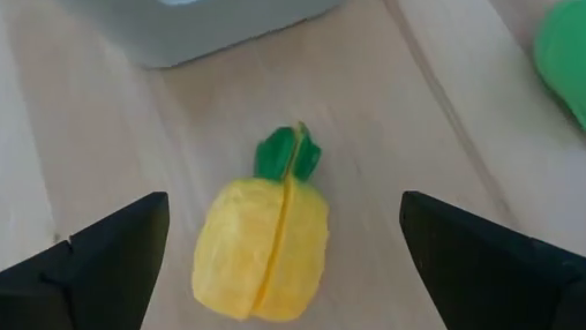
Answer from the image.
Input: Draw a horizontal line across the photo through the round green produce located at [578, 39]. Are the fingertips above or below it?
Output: The fingertips appear below the round green produce located at [578, 39] in the photo.
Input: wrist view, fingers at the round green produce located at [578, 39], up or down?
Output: Shift up, then it points at the round green produce located at [578, 39].
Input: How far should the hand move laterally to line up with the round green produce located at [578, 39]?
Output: Estimate: 116 millimetres to the right.
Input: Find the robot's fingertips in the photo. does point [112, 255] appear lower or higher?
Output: In the photo, point [112, 255] appears lower than the robot's fingertips.
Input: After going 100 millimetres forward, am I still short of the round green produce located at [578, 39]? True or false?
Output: False
